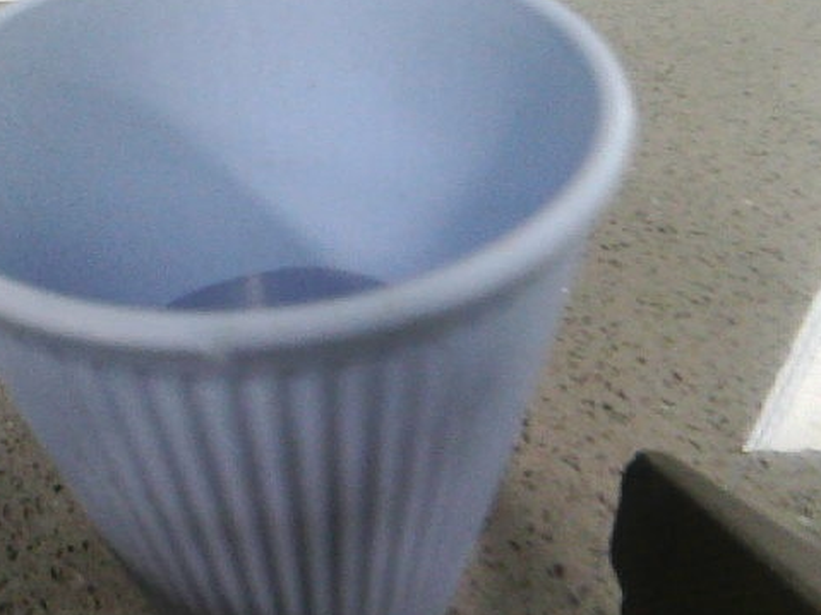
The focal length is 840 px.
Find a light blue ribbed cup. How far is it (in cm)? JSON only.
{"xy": [163, 127], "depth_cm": 13.4}
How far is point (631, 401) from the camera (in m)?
0.200
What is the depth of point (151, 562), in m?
0.106
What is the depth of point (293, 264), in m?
0.154
